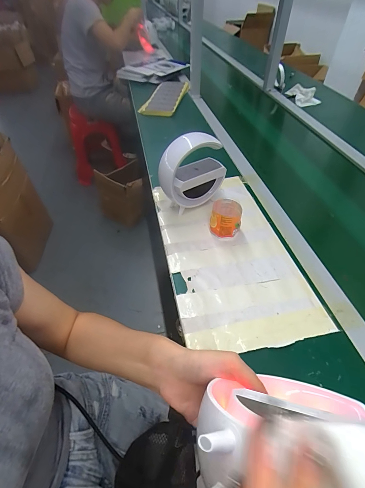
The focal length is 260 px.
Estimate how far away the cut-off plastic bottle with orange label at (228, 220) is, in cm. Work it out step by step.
Edges: (225, 198), (225, 238)
True size ≈ 8.2 cm
Apparent size = 238 - 198 = 40 px
Depth = focal length * true size / apparent size = 260 * 8.2 / 40 = 53.3 cm
